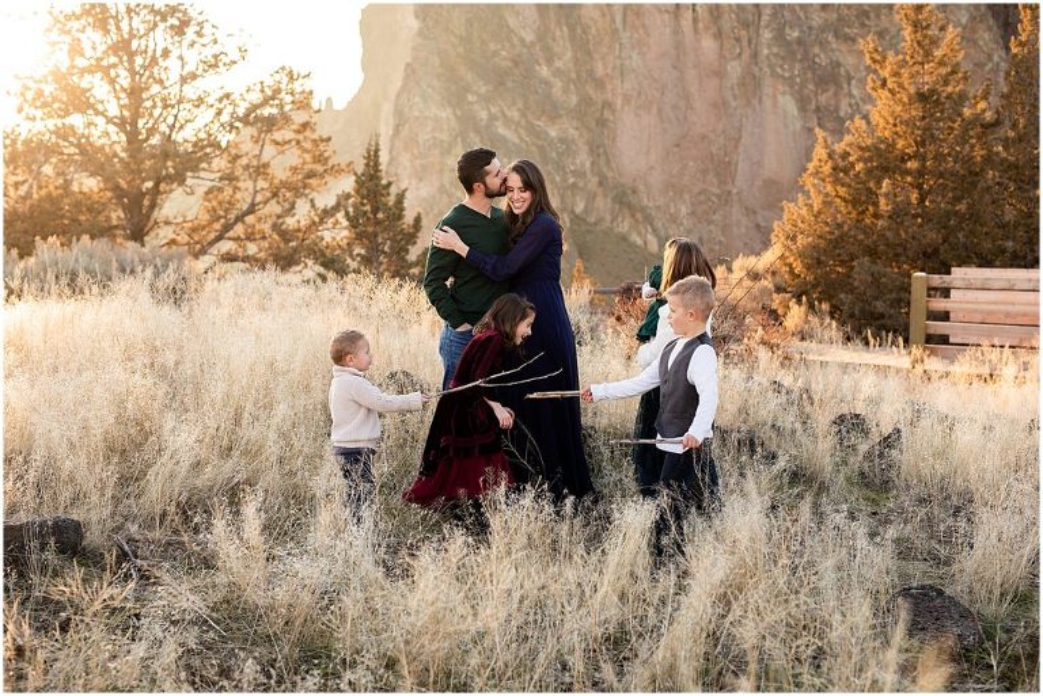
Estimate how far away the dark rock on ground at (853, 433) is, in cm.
700.2
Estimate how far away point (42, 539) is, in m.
4.406
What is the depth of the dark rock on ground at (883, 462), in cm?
644.9
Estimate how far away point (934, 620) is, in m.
3.846
